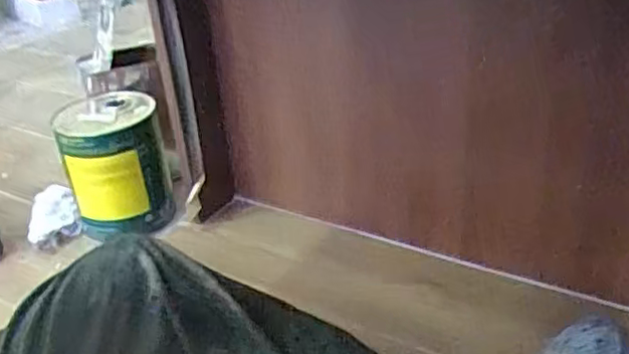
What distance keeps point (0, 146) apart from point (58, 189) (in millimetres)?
350

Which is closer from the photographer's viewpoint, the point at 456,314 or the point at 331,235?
the point at 456,314

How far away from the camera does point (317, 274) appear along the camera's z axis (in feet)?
3.14

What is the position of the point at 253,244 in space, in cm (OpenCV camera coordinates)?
(-9.5, 10.6, 101.6)

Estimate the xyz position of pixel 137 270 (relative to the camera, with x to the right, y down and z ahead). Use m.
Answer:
(-0.149, 0.078, 0.547)

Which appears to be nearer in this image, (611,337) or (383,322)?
(611,337)

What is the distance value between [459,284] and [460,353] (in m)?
0.12

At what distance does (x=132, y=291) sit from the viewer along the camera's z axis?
54.9 centimetres

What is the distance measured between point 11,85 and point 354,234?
1092 mm

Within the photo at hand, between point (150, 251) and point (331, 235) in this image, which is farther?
point (331, 235)

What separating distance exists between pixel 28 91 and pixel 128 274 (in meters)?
1.26

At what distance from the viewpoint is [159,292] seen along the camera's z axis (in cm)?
55.0

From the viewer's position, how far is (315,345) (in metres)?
0.59

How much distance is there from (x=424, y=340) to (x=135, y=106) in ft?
1.85

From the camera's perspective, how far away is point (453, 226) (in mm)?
1121

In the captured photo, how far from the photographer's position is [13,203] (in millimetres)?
1204

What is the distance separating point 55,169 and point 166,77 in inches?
17.33

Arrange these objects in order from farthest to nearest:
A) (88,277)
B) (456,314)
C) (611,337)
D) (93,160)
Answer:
(93,160)
(456,314)
(611,337)
(88,277)

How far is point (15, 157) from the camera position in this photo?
136.7 cm

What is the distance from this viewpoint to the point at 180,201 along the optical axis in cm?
107.8

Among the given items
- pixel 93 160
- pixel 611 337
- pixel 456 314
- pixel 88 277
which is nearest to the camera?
pixel 88 277

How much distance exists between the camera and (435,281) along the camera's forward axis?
2.979ft

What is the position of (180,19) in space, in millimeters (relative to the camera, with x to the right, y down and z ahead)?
(-179, -210, 869)
